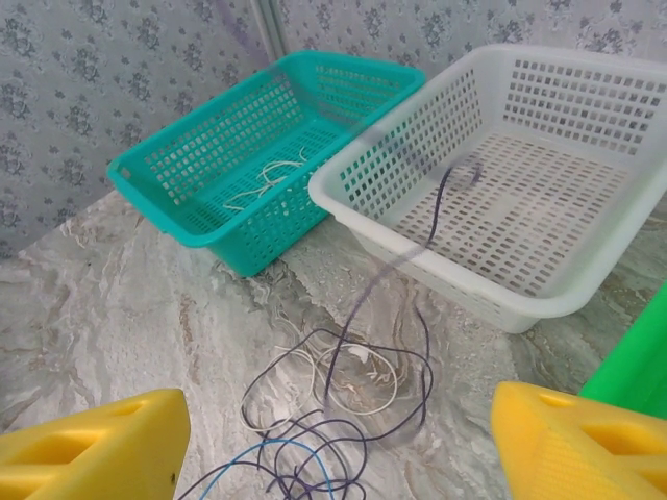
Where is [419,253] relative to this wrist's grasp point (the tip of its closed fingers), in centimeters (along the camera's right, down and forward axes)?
(6.4, -3.3, 22.2)

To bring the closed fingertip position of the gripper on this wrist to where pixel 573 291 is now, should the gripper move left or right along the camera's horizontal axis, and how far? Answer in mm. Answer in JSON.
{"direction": "right", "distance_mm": 157}

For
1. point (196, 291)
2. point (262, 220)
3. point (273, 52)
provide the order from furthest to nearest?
point (273, 52)
point (196, 291)
point (262, 220)

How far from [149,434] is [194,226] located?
0.507 metres

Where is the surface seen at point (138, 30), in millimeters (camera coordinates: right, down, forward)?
(-323, -361, 661)

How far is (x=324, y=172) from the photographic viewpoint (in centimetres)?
40.8

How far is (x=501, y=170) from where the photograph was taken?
1.650 ft

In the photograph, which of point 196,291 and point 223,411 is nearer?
point 223,411

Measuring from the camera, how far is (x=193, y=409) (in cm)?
38.2

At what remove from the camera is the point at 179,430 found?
0.296ft

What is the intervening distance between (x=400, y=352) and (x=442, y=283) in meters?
0.075

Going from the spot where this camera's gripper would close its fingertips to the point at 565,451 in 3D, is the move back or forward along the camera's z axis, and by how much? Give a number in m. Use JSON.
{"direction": "back", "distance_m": 0.027}

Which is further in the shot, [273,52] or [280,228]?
[273,52]

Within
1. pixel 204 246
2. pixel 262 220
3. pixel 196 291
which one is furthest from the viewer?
pixel 196 291

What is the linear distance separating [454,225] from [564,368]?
0.184m

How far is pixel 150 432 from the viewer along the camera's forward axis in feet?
0.253

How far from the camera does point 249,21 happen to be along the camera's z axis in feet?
2.611

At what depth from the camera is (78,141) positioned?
66.4 centimetres

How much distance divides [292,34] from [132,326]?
65.2 cm

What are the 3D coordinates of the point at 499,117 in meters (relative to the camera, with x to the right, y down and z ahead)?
(0.224, -0.182, 0.551)

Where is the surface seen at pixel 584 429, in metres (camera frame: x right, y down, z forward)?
(0.043, 0.031, 0.069)

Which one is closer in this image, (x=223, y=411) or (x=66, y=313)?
(x=223, y=411)

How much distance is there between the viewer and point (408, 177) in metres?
0.489

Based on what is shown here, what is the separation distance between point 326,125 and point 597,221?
407 mm

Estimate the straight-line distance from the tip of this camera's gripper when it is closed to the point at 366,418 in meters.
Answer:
0.275

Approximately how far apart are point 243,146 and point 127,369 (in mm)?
352

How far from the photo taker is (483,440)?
1.035 ft
